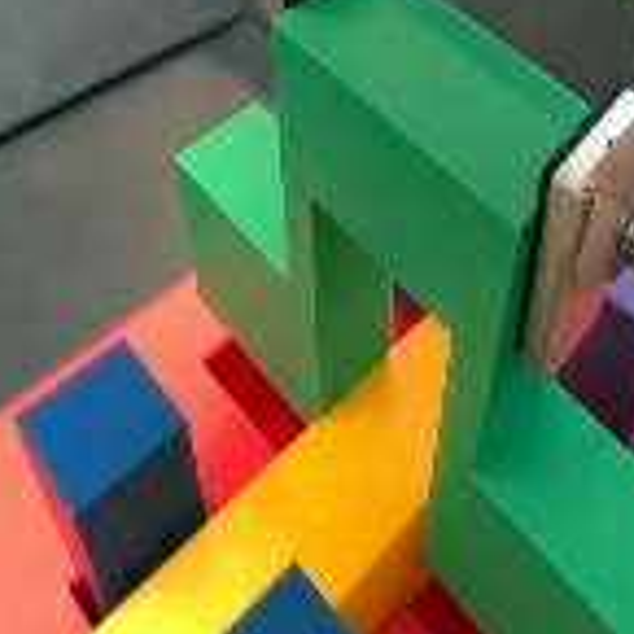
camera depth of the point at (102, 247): 14.9 inches.
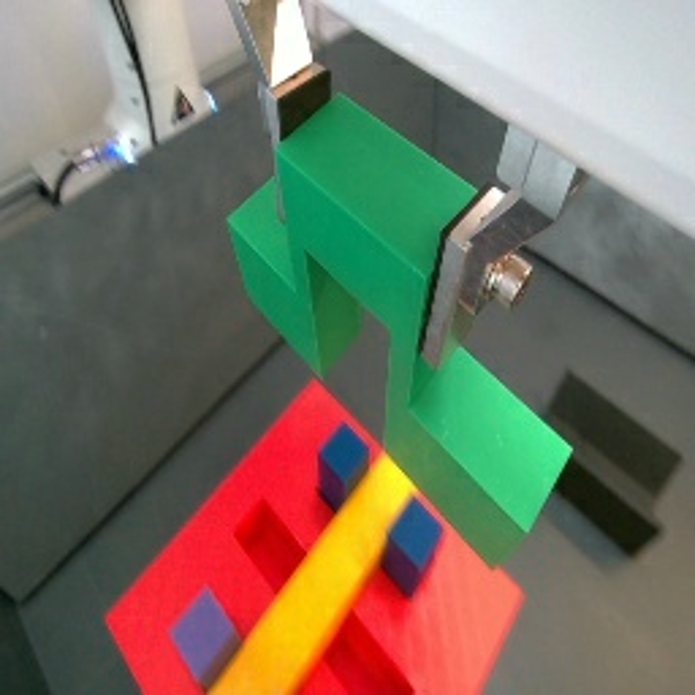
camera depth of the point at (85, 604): 14.8 inches.
